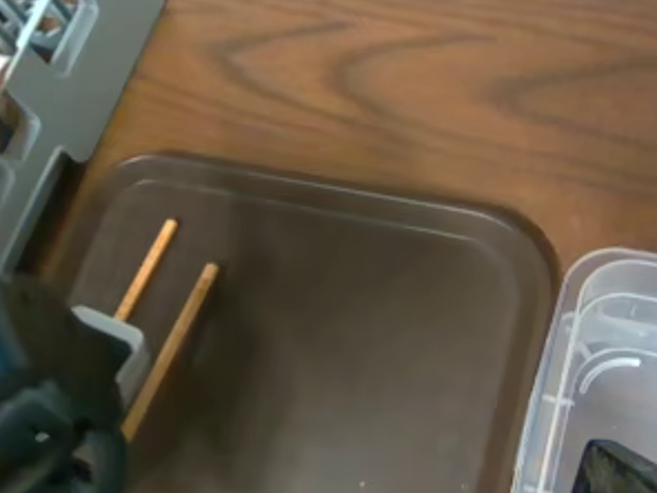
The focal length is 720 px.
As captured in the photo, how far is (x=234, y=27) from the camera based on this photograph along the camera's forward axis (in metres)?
0.525

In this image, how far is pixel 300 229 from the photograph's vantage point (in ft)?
1.468

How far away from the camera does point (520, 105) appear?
17.92 inches

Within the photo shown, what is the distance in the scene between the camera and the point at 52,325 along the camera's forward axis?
219 millimetres

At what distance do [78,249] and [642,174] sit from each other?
344 mm

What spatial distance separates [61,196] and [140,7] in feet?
0.508

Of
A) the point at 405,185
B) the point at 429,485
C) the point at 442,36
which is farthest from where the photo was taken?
the point at 442,36

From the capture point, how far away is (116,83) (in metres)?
0.513

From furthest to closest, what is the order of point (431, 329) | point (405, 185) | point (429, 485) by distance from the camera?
point (405, 185) → point (431, 329) → point (429, 485)

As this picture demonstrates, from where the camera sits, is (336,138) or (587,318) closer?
(587,318)

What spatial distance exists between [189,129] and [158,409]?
195 millimetres

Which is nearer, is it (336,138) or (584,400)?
(584,400)

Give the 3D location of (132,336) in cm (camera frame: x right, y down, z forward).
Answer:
(-8.9, 4.1, 31.6)

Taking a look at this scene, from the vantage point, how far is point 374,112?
47.4 centimetres

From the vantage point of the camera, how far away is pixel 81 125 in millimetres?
486

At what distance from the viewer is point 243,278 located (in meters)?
0.442

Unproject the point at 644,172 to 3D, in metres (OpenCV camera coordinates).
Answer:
(0.169, -0.041, 0.425)

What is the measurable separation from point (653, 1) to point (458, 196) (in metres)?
0.169

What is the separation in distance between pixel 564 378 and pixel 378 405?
0.432 ft

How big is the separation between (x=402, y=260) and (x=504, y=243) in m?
0.056

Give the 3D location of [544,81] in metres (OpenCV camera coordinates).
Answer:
(0.127, -0.100, 0.458)

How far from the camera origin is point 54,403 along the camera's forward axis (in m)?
0.192

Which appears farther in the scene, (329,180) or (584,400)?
(329,180)
